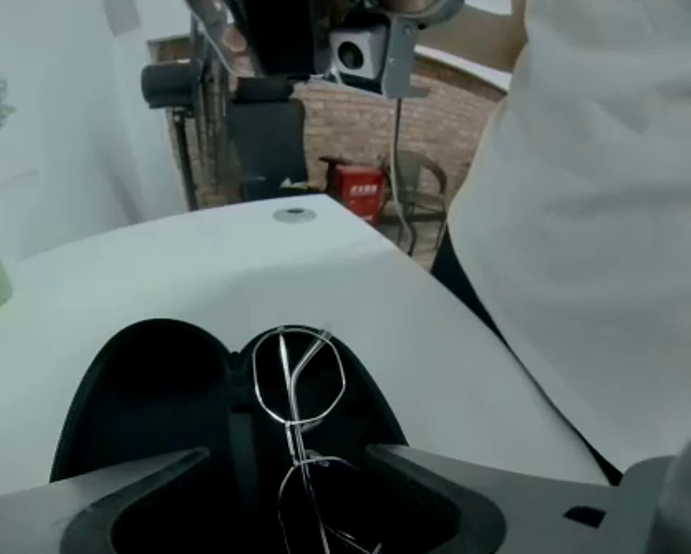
white counter visible? -> yes
